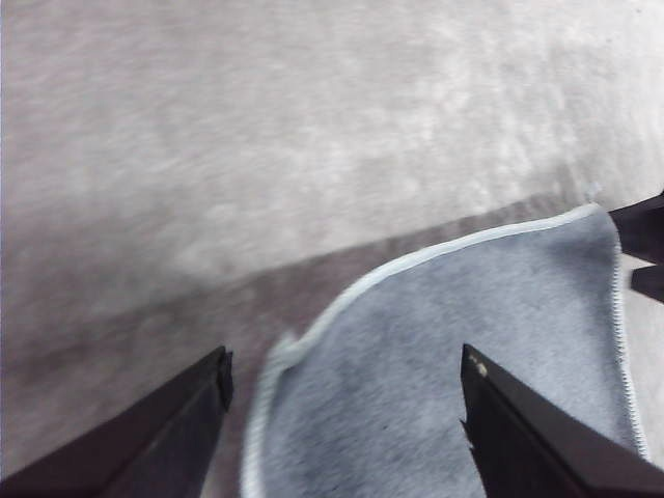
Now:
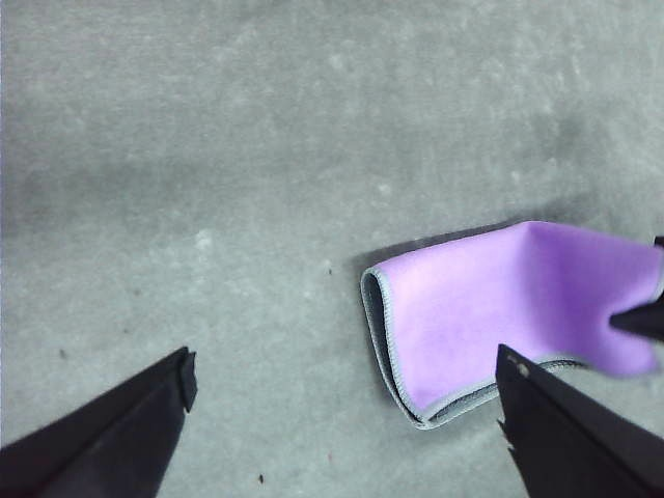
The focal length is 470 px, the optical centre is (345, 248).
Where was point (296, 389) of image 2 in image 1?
out of view
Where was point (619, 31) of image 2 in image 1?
[608, 110]
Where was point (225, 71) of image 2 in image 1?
out of view
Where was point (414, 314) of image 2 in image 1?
out of view
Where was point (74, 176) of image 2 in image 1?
out of view
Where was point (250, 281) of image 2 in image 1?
out of view
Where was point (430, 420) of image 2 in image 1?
out of view
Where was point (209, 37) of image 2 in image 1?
out of view
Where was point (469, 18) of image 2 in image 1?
[432, 121]
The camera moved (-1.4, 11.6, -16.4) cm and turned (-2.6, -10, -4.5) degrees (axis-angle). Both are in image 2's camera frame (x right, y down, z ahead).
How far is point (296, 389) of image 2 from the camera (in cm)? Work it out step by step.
In image 1: out of view, so can't triangulate
Estimated depth: about 28.3 cm
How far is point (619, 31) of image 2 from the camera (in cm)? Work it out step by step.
In image 1: (608, 110)
Lens distortion: small
Corrected for the turn = (608, 110) rotated by (2.6, 10, 4.5) degrees = (747, 95)
Shift in x = 747 - 619 = 128 px
Pixels from centre = 747 - 345 = 402 px
Depth = (focal length * move right - pixels from centre * move ahead) / shift = (470 * (-1.4) - 402 * (-16.4)) / 128 = (-658 - (-6592.8)) / 128 = 5934.8 / 128 = 46.4 cm
